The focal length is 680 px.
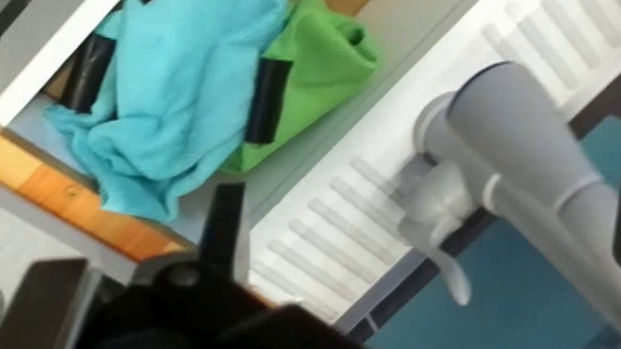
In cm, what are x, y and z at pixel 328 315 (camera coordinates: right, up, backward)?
(1.2, -9.6, -47.2)

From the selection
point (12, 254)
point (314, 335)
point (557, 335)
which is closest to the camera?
point (314, 335)

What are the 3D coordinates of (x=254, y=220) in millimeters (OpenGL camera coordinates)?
(-35, -28, -429)

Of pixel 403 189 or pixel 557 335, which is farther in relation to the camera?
pixel 403 189

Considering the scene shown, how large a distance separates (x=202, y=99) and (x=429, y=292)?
176mm

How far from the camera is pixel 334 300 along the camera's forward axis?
1.533 ft

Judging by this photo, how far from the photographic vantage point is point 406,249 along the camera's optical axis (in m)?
0.462

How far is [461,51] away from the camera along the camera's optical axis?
0.400 m

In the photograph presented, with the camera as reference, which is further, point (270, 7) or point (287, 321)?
point (270, 7)

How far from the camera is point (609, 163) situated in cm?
36.9

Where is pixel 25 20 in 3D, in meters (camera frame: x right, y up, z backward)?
(-0.185, 0.100, -0.440)

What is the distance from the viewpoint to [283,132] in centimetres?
40.8

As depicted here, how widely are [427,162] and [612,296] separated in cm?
17.2

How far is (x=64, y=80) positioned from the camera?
42.2cm

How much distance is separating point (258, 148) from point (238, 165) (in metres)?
0.016

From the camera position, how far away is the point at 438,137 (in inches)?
15.73

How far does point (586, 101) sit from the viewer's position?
0.441 metres

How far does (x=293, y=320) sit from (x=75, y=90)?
1.163 ft

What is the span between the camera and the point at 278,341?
9.2 centimetres

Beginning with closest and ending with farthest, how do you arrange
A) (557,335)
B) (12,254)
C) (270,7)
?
(557,335) → (12,254) → (270,7)

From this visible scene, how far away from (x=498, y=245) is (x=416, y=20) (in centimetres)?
14.6

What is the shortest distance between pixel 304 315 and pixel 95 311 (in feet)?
0.114
